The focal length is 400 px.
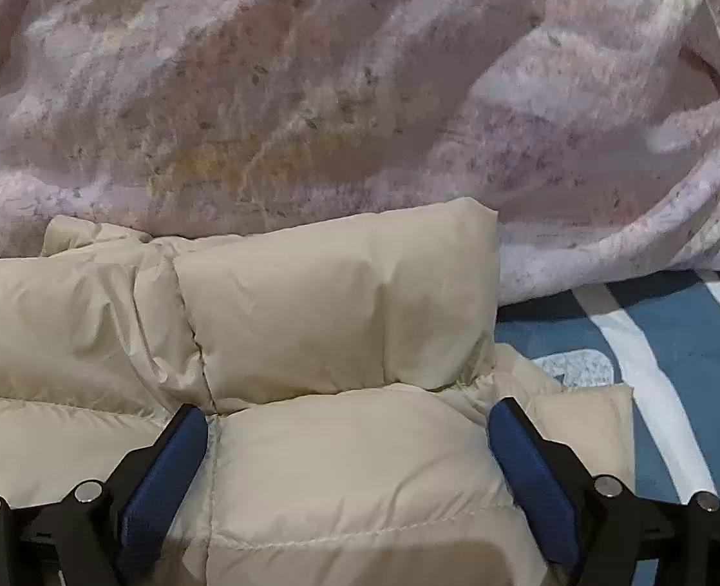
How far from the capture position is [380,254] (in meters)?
0.11

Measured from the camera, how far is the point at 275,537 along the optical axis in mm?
83

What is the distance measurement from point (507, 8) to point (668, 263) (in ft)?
0.55

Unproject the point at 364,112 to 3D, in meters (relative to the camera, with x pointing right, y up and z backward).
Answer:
(0.002, 0.063, -0.128)

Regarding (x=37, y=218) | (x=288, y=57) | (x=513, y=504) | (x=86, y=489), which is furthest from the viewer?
(x=37, y=218)

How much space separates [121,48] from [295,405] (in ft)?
0.46

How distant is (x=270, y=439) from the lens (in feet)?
0.35

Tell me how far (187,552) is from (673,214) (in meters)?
0.24

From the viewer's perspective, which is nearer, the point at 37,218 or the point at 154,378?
the point at 154,378

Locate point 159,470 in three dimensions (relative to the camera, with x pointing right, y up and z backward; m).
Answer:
(-0.047, -0.042, -0.078)

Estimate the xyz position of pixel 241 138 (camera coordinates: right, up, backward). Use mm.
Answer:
(-43, 56, -131)

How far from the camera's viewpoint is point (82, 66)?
0.11m

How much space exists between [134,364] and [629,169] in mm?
200

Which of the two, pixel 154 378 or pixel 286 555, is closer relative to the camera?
pixel 286 555

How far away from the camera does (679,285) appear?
19.9 cm

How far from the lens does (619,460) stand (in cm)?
9.4

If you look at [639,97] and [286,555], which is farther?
[639,97]

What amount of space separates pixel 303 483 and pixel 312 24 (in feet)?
0.45

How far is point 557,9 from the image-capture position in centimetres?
9.9

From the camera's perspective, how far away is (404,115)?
12.9 centimetres

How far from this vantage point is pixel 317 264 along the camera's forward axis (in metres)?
0.11

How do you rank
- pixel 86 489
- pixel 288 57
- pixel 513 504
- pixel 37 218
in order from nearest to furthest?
pixel 86 489 < pixel 513 504 < pixel 288 57 < pixel 37 218

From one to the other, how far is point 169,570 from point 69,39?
0.18 m
